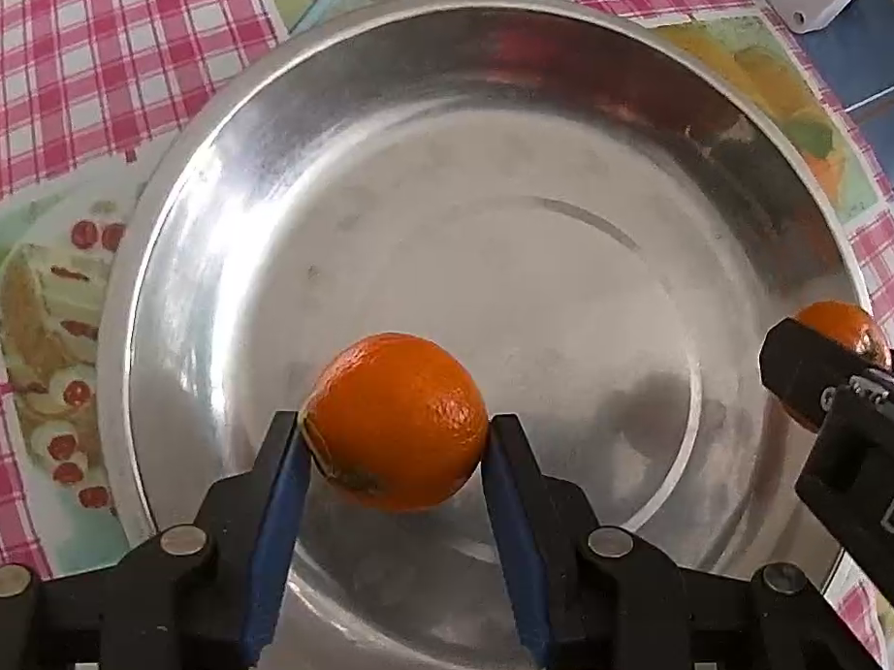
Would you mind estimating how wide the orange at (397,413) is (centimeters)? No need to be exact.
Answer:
3 cm.
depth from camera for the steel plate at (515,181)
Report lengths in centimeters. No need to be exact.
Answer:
19 cm.
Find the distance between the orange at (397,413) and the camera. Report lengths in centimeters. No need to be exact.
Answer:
10 cm.
